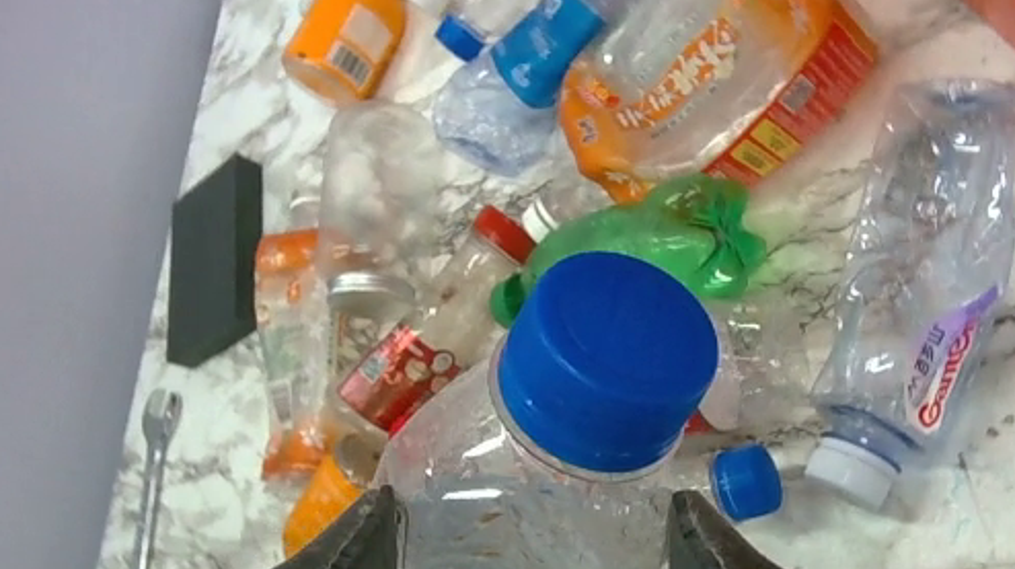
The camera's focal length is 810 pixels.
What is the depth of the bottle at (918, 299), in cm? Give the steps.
True size ≈ 17.3 cm
Edge pixels: (865, 507), (976, 81)
Size in pixels = sqrt((976 - 865)^2 + (507 - 81)^2) = 440 px
Depth = focal length * true size / size in pixels = 810 * 17.3 / 440 = 31.8 cm
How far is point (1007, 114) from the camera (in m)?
0.305
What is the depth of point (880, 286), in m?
0.352
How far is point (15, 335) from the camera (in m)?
0.704
